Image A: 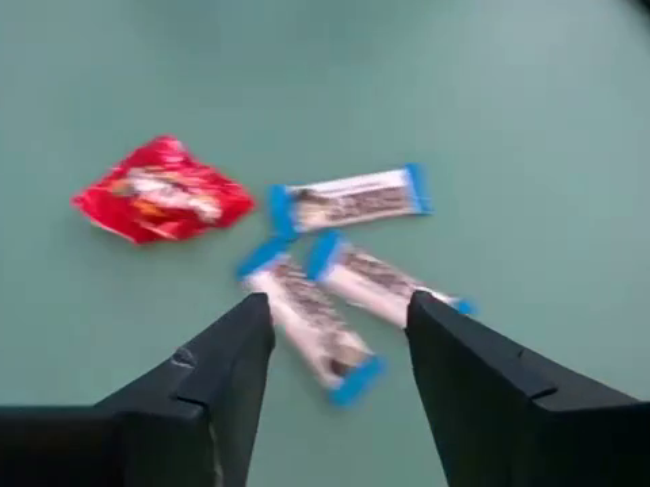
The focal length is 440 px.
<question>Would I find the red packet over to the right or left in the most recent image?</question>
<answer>Left.</answer>
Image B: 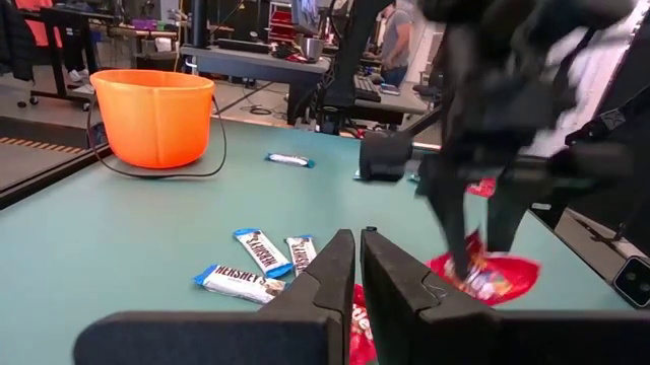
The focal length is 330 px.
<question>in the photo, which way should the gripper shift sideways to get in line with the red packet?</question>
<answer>Right.</answer>
